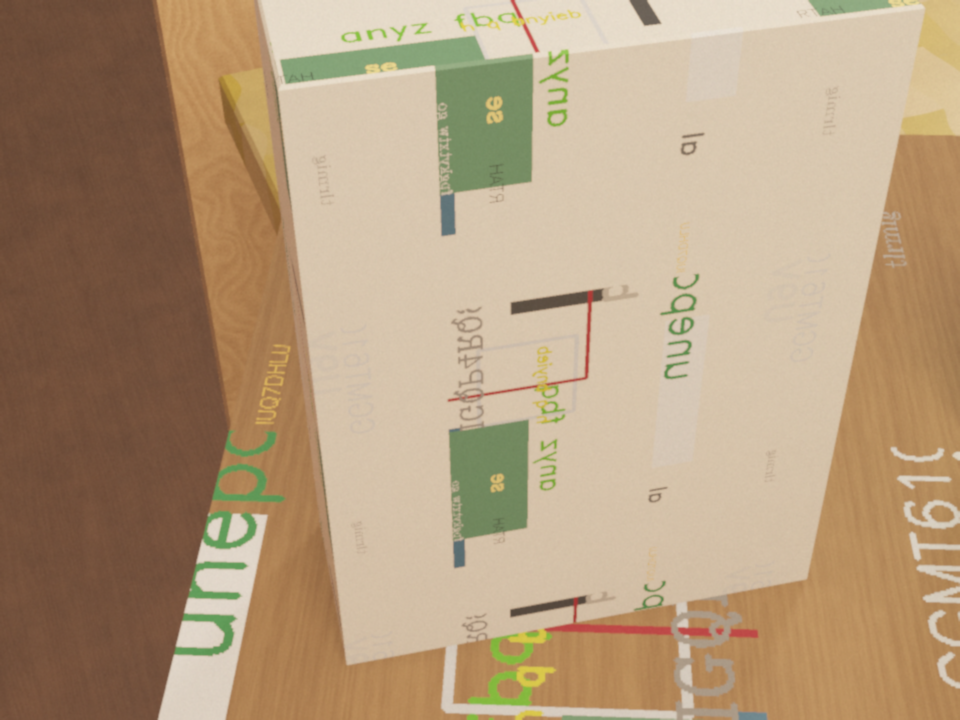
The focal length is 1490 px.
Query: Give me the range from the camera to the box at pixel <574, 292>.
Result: The box at pixel <574, 292> sits about 38.1 cm away.
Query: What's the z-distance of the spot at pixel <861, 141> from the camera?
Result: About 36.9 cm from the camera.
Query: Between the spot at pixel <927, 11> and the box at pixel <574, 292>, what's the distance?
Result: Around 45.9 cm, point to point.
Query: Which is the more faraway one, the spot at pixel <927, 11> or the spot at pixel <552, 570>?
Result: It's the spot at pixel <927, 11>.
